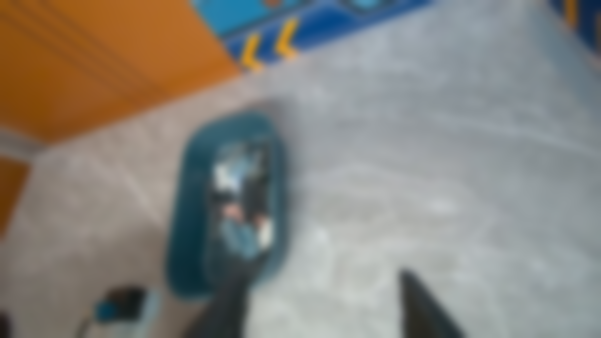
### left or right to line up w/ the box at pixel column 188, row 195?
left

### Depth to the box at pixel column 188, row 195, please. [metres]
approximately 0.398 metres

